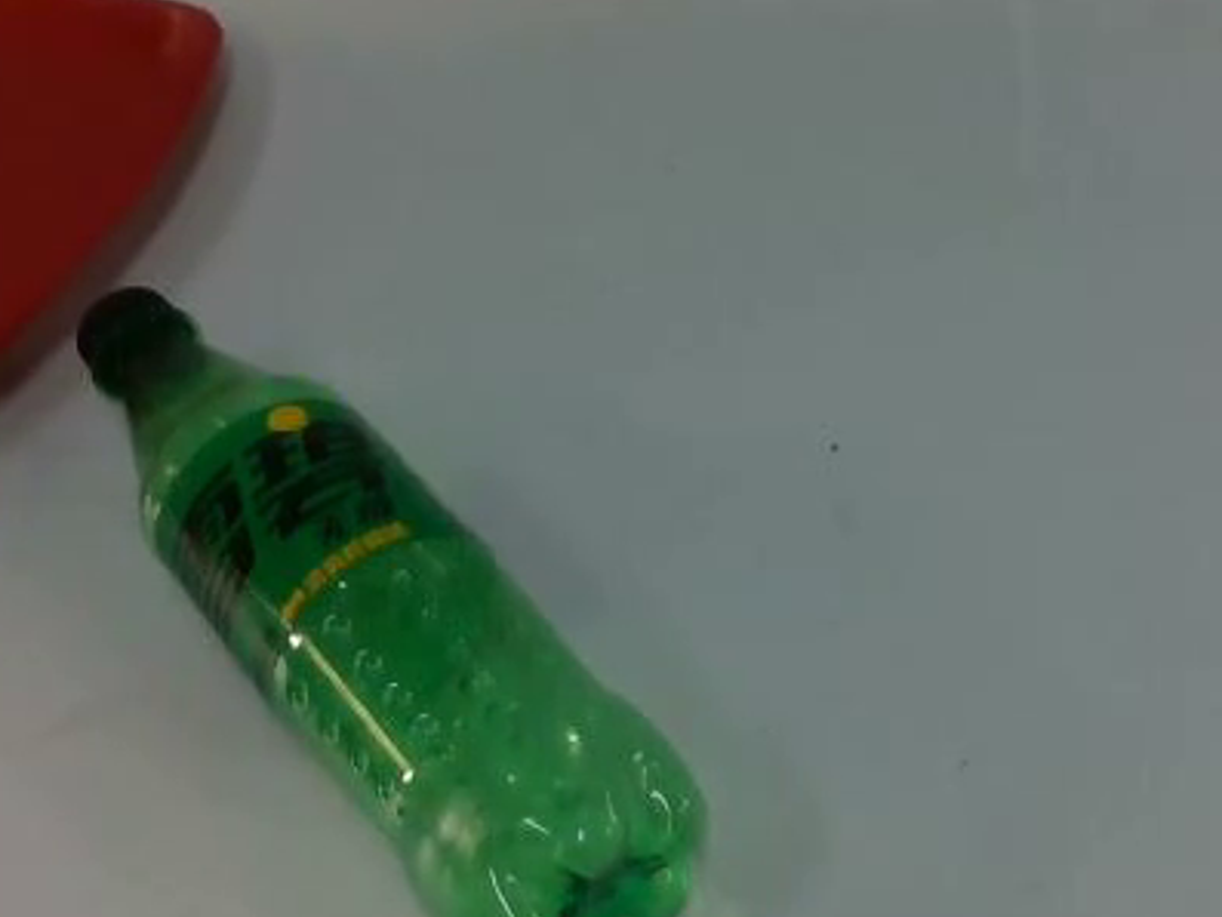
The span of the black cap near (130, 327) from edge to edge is 28 mm.
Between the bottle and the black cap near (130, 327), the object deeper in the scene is the black cap.
